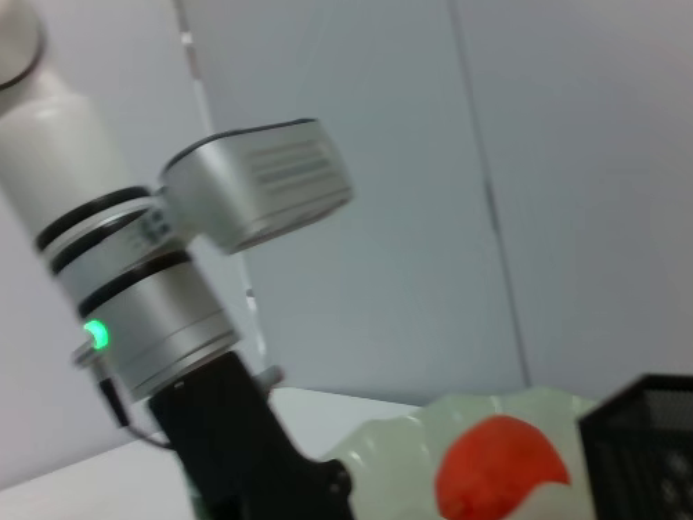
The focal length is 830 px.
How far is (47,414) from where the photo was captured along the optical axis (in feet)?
2.947

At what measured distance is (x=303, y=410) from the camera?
0.925m

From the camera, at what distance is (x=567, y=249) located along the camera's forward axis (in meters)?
0.679

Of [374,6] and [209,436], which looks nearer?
[209,436]

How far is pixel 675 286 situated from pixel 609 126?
12.9cm

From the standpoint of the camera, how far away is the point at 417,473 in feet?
1.987

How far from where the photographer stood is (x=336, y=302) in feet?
3.059

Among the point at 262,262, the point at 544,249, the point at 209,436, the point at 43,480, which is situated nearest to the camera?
the point at 209,436

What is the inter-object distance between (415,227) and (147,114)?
1.210 feet

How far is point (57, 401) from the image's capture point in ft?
2.965

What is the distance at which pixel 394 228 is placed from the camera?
2.734 ft

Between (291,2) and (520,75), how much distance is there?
299 millimetres

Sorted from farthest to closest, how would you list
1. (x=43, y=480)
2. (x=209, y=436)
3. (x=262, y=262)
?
(x=262, y=262) → (x=43, y=480) → (x=209, y=436)

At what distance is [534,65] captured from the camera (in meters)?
0.659

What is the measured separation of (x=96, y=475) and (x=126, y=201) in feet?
1.689

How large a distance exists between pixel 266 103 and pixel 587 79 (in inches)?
16.35

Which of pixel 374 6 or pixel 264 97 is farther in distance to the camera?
pixel 264 97

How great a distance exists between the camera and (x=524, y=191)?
69.8cm

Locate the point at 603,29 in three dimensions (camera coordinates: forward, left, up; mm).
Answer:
(605, -188, 169)

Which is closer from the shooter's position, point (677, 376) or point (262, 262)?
point (677, 376)

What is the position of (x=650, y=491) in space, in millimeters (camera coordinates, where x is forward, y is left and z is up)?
(362, -133, -101)

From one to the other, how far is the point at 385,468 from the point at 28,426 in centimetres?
45.3

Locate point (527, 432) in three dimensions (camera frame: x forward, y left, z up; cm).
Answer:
(51.5, -11.2, -10.7)
